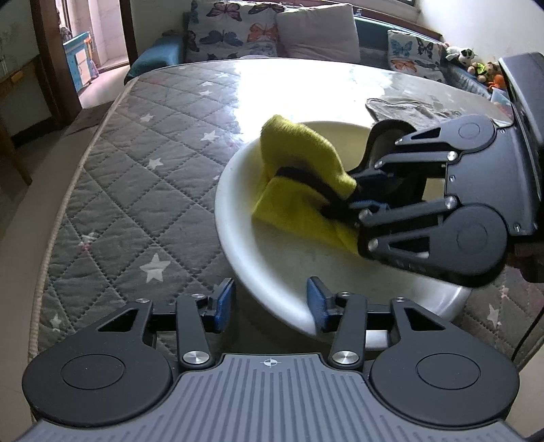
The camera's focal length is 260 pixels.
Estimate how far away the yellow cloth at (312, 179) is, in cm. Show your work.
True span ≈ 7.9 cm
Edges: (295, 234), (326, 140)
Apparent span = √((326 − 295)² + (234 − 140)²) = 99 px
Distance = focal length × true span / apparent span = 260 × 7.9 / 99 = 20.7 cm
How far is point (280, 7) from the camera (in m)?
1.21
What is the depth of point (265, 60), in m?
0.51
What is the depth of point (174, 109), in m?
0.35
